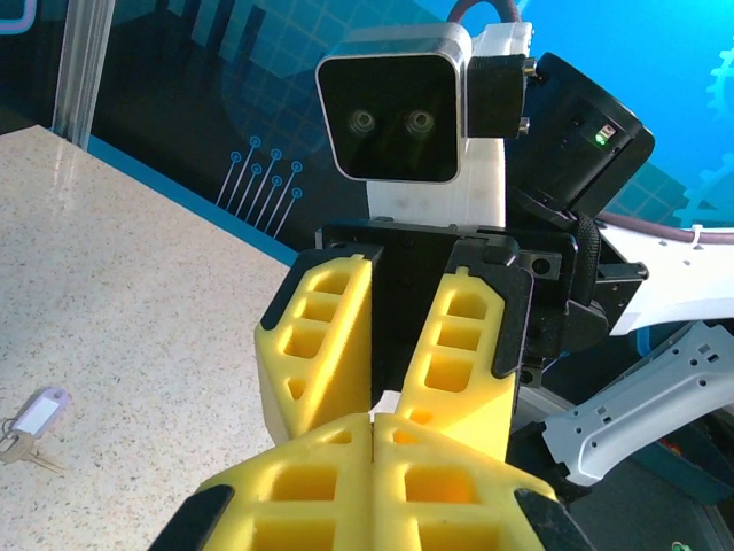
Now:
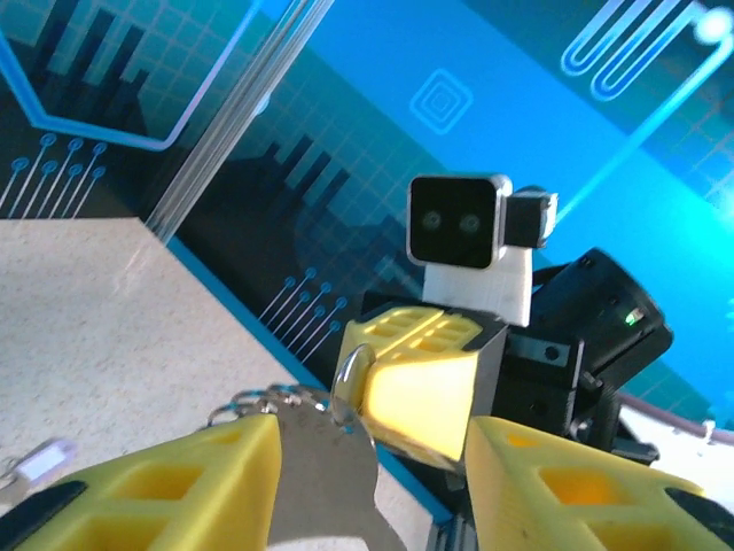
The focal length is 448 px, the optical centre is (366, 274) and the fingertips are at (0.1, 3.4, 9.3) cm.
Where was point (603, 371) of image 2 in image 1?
[576, 203]
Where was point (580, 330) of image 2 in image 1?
[543, 168]
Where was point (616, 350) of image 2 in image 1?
[588, 177]
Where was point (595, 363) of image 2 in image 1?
[567, 198]
